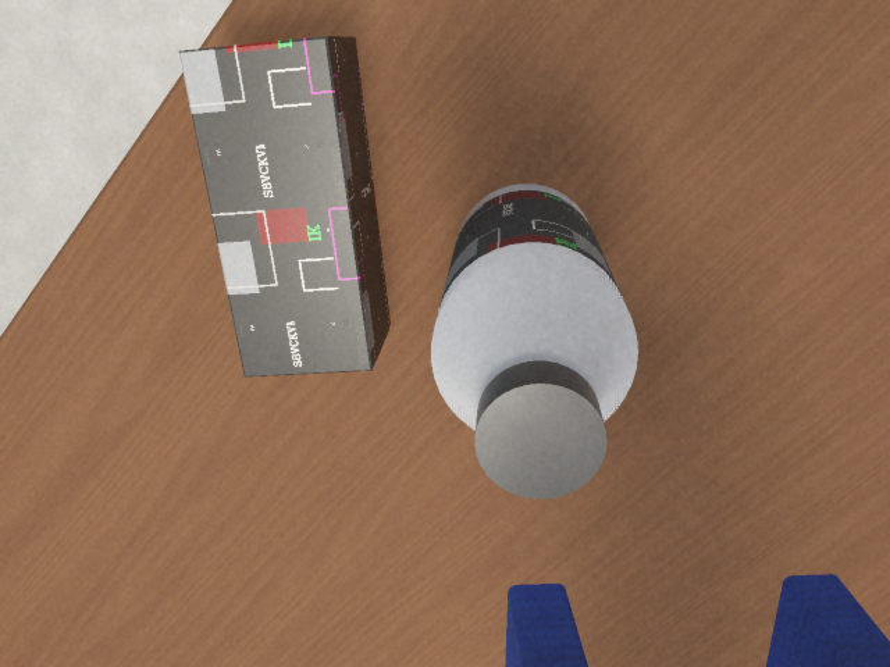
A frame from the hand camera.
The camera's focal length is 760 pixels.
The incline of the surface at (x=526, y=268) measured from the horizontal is 63 deg.
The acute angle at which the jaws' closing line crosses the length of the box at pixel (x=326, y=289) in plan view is 85 deg.
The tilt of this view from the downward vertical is 22 deg.
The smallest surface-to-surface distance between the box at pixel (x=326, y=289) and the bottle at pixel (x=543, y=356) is 32 millimetres.
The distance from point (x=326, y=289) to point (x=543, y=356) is 124 millimetres.
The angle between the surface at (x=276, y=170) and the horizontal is 0 deg.
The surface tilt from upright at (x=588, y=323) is 27 deg.
